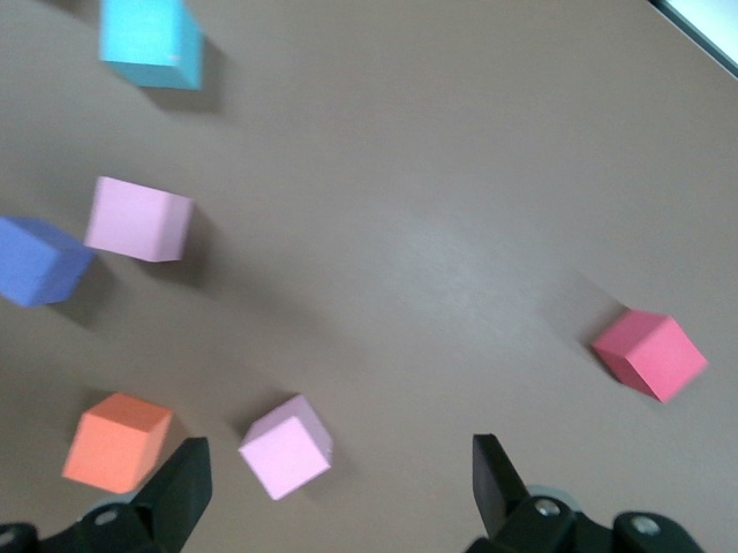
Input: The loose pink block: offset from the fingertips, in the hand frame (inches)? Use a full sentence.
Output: Using the gripper's own axes, the move from the fingertips to the loose pink block is 2.5 inches left, 4.6 inches down and 8.9 inches forward.
